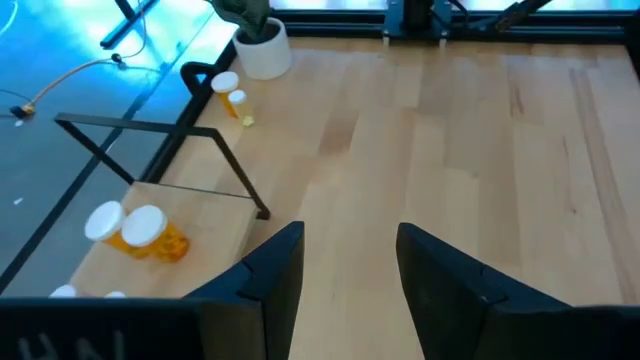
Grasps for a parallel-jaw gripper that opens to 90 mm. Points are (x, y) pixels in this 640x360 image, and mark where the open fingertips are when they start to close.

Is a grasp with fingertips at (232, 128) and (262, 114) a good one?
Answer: No

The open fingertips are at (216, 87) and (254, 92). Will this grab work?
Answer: Yes

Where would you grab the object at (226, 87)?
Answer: [[209, 107], [254, 93]]

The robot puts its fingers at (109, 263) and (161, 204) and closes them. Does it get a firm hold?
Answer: Yes

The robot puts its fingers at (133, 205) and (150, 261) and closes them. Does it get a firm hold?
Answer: Yes

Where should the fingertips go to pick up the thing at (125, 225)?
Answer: [[133, 205], [146, 262]]

